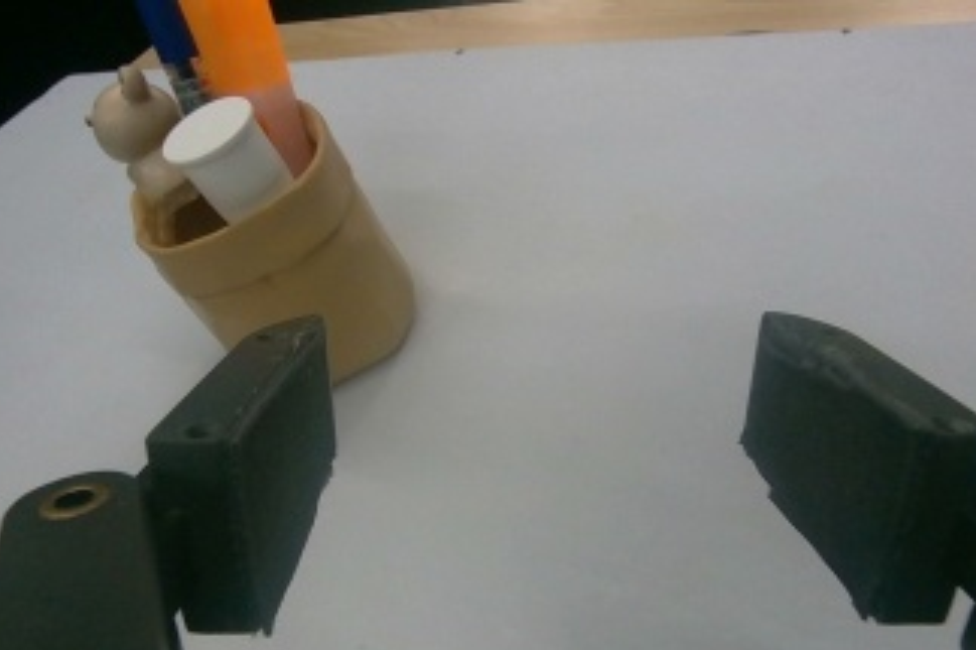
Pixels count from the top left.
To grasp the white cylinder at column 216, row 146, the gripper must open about 2.3 cm.
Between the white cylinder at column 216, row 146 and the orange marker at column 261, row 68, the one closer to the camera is the white cylinder.
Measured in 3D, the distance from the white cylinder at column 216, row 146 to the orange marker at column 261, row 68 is 4.7 cm.
